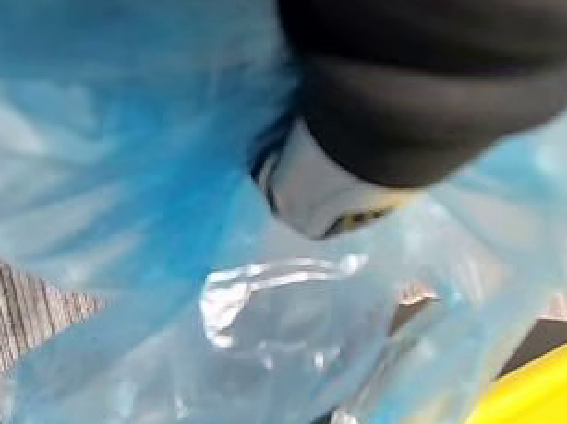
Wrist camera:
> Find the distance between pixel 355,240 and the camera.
0.136 metres.
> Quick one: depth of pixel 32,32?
0.080 metres.
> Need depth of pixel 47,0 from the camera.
0.077 metres.
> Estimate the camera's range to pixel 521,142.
0.136 metres.
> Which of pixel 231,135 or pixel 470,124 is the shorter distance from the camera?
Pixel 470,124.
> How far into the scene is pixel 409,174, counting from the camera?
0.069 metres.
